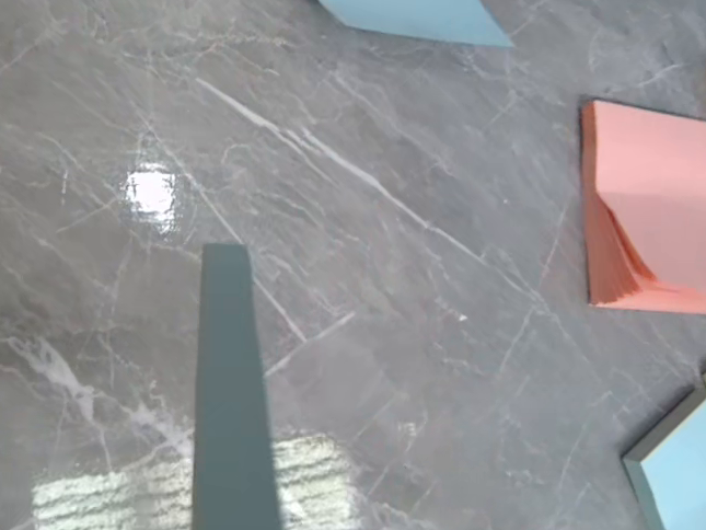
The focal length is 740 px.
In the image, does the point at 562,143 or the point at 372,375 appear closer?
the point at 372,375

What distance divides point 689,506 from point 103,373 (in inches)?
9.24

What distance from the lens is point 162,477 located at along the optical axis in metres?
0.219

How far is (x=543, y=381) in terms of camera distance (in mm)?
301

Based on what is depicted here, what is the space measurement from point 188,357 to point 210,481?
156 millimetres

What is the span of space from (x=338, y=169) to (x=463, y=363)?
0.262 ft

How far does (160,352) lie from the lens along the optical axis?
22.0 centimetres

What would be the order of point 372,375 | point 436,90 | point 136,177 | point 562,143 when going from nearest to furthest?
point 136,177 → point 372,375 → point 436,90 → point 562,143

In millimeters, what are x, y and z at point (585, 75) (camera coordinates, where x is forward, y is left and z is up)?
(325, -94, 77)

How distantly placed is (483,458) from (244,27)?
0.165 meters

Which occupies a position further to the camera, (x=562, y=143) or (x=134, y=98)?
(x=562, y=143)

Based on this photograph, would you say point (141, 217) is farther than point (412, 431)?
No

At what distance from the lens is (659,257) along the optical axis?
0.304 meters

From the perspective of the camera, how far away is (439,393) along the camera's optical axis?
275 millimetres

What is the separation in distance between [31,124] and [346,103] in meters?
0.111

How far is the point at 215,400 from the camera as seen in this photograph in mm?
84

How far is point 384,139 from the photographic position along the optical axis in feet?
0.883

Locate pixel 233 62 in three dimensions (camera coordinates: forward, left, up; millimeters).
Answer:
(238, 41, 64)

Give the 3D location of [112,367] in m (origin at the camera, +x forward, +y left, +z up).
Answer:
(0.212, 0.072, -0.028)

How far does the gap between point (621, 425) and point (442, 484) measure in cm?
8.7

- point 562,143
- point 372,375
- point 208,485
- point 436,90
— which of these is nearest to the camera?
point 208,485

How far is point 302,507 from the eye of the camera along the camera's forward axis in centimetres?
24.4

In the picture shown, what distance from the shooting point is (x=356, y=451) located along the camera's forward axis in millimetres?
255
